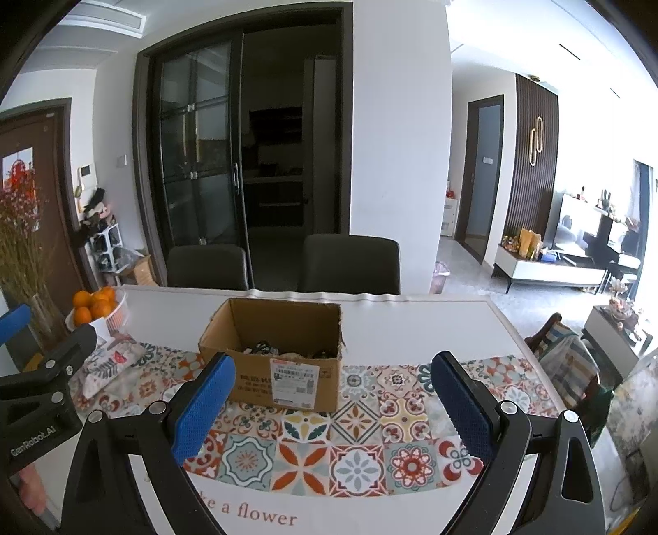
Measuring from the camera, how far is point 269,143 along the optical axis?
3001 millimetres

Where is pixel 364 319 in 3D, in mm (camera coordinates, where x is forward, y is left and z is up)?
(692, -88, -99)

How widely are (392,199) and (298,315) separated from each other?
1.20m

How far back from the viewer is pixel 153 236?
1.63 meters

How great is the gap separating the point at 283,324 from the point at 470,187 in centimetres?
373.2

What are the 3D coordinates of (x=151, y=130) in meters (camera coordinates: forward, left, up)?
(1.268, 1.351, 1.143)

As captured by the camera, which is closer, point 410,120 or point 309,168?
point 410,120

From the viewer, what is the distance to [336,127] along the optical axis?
1.44 metres

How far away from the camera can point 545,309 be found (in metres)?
1.93

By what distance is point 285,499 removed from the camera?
28.0cm

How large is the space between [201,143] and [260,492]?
73.87 inches

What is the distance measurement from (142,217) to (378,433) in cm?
207.6

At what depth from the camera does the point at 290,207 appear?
3.39 m

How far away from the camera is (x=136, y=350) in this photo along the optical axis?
48.9 centimetres

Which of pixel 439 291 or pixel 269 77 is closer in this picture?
pixel 439 291

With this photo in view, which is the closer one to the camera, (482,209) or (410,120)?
(410,120)

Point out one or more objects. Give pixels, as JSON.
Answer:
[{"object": "folded patterned cloth", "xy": [110, 362]}]

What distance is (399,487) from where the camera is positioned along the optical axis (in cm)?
29.7
